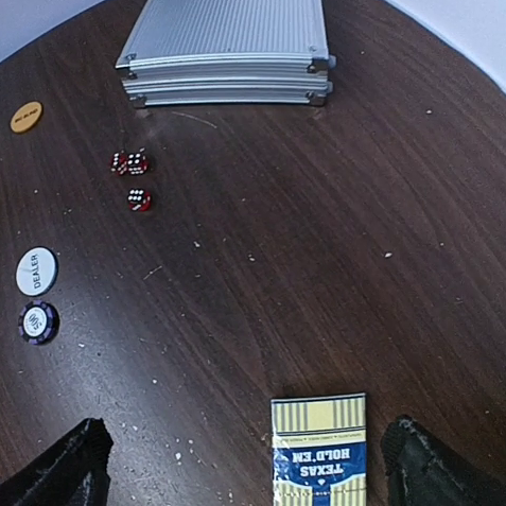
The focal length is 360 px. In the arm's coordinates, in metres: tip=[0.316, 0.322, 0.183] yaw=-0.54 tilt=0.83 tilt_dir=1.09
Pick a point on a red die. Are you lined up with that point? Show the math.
Red die: pixel (140, 197)
Where the gripper would land if lowered straight down: (262, 415)
Offset right in the picture ≈ -0.100 m
Offset up in the picture ≈ 0.179 m
Picture right, in the arm's axes = (cos(yaw), sin(yaw)) = (cos(-0.54), sin(-0.54)) = (0.858, -0.514)
Picture up, in the arm's axes = (-sin(yaw), cos(yaw)) = (0.514, 0.858)
Move = offset right * picture right + offset up * picture up = -0.100 * (0.858, -0.514) + 0.179 * (0.514, 0.858) = (0.006, 0.205) m
Goal = tip + move = (0.316, 0.322) + (0.006, 0.205) = (0.322, 0.527) m
Length of the move = sqrt(0.006^2 + 0.205^2) = 0.205 m
Lined up (within 0.02 m)? 0.205 >= 0.02, so no
